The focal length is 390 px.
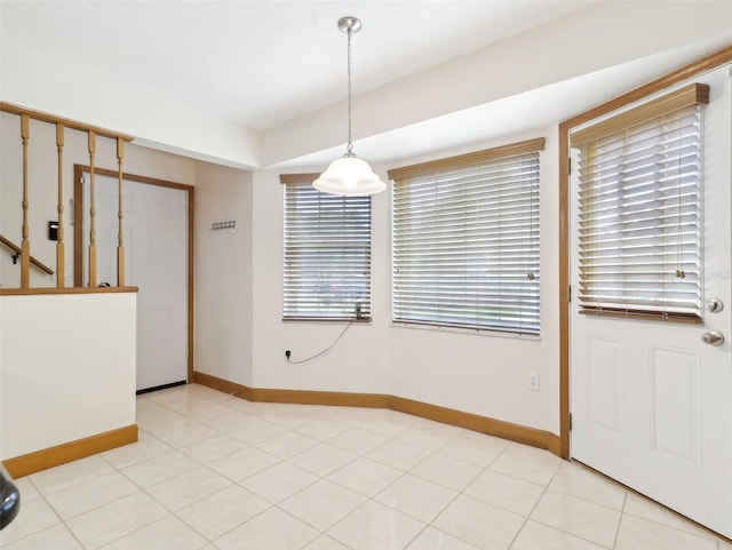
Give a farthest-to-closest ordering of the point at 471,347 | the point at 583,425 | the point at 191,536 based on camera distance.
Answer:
the point at 471,347
the point at 583,425
the point at 191,536

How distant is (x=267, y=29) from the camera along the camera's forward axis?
217 cm

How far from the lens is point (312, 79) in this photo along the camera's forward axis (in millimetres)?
2732

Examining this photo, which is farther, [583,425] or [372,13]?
[583,425]

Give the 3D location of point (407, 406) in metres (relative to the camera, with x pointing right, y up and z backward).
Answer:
(0.37, -1.16, -3.46)

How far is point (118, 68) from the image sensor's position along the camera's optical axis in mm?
2607

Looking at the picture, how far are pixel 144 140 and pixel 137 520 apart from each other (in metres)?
2.52

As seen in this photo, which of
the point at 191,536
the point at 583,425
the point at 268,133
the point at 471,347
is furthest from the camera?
the point at 268,133

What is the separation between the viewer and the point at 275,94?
9.74 ft

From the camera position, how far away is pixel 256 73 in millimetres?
2652

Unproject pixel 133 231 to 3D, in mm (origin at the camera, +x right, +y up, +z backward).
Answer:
(-2363, 441, -3963)

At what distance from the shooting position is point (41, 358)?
8.04ft

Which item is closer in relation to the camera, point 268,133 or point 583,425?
point 583,425

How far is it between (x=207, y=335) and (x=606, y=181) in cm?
396

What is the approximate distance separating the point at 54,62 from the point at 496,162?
10.1 feet

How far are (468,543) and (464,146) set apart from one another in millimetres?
2622

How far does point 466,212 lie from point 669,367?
165 cm

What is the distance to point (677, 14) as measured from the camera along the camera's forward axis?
1.76 m

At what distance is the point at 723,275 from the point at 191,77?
3313mm

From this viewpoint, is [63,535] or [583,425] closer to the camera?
[63,535]

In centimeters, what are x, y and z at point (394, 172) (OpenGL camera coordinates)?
(25, 92, -349)

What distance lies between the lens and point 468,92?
2.42 metres

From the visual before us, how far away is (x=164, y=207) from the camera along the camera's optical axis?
4.21 meters
